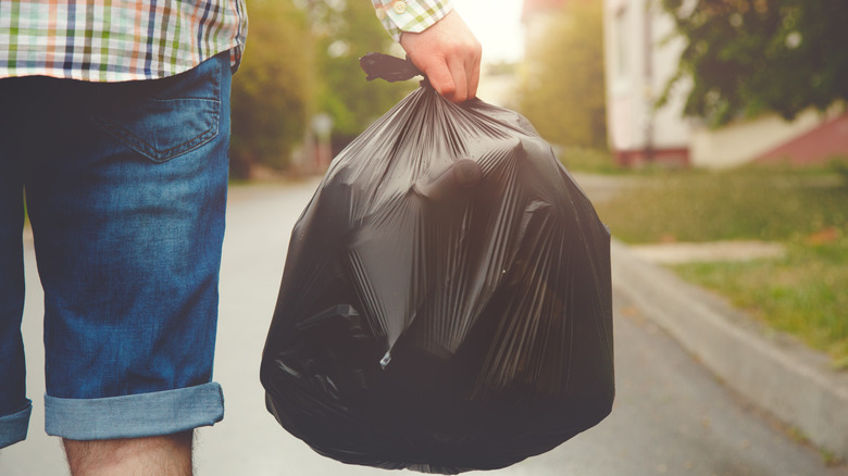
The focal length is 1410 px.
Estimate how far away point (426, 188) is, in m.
1.872
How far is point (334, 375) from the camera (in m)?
1.891
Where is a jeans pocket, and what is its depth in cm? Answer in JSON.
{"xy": [164, 111], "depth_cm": 167.9}
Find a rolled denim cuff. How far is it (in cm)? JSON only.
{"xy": [134, 413], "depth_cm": 166.9}
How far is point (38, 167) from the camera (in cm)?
166.9
